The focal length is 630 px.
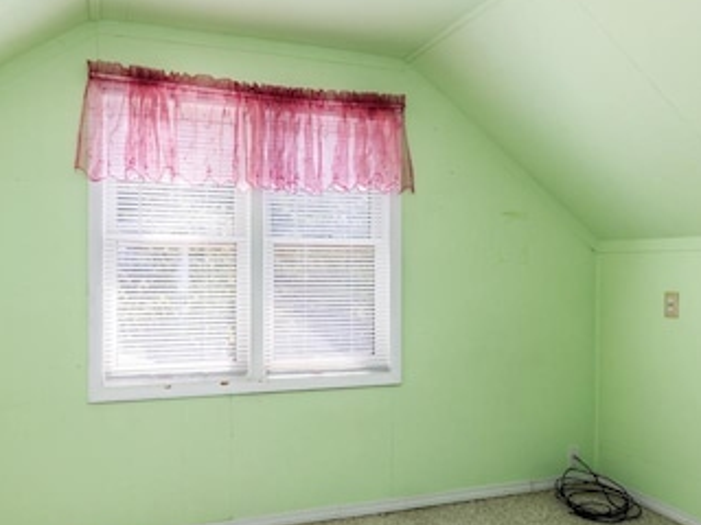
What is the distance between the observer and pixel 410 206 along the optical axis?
10.9 ft

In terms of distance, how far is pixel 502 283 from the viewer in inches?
139

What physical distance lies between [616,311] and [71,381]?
9.43ft

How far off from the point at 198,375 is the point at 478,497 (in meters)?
1.67

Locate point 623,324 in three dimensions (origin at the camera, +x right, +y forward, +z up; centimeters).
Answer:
(149, 358, -35)

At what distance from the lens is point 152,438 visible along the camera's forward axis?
2786 millimetres

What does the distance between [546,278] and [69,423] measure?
260cm

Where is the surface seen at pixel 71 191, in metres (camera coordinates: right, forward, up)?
(-1.22, 2.70, 0.31)

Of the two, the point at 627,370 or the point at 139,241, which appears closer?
the point at 139,241

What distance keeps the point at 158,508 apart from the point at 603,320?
8.61 ft

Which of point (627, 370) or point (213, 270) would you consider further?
point (627, 370)

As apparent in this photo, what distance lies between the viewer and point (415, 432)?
3309mm

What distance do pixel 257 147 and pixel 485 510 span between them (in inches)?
85.1

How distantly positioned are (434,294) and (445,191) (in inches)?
21.6

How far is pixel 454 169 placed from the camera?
3.45 metres

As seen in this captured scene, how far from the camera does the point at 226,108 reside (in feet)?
9.59

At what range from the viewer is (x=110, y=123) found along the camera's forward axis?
2732 mm

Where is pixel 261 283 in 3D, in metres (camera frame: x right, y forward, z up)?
(-0.43, 3.04, -0.10)

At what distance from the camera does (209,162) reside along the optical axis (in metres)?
2.87

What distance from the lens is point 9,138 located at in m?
2.63

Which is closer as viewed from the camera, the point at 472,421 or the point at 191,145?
the point at 191,145
